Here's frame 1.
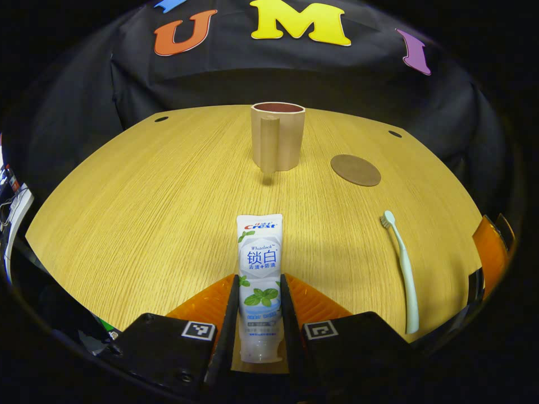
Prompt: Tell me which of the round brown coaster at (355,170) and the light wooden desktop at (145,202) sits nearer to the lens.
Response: The light wooden desktop is nearer.

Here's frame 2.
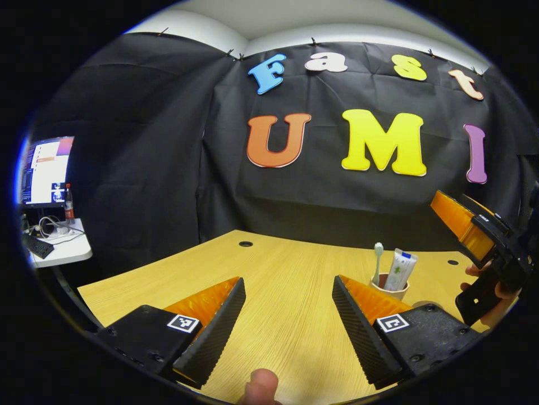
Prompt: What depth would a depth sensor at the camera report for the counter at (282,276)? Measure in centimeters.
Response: It's roughly 43.9 cm from the lens.

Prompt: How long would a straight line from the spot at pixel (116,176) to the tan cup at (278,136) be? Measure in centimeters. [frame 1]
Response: Roughly 32.8 cm in a straight line.

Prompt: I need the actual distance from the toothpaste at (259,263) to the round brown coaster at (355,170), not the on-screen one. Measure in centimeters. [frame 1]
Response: Roughly 26.5 cm in a straight line.

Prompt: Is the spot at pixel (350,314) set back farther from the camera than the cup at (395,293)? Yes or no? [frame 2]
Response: no

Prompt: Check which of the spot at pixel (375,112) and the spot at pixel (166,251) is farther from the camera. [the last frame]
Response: The spot at pixel (166,251) is more distant.

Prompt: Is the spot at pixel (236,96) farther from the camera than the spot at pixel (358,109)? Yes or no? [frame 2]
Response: yes

